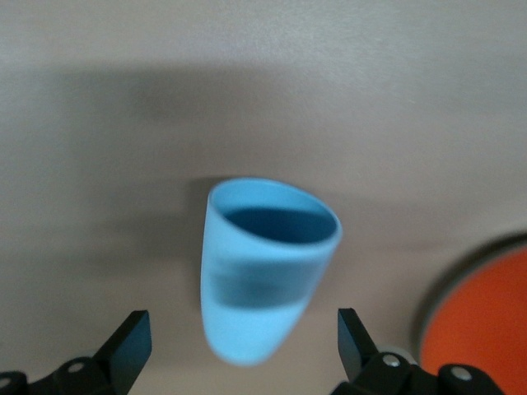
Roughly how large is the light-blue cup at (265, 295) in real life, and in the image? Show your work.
True span: about 12.5 cm
Edges: (258, 363), (278, 182)
Apparent span = sqrt((278 - 258)^2 + (363 - 182)^2) = 182 px
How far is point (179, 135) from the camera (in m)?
0.20
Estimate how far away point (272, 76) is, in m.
0.19
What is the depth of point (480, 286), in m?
0.21
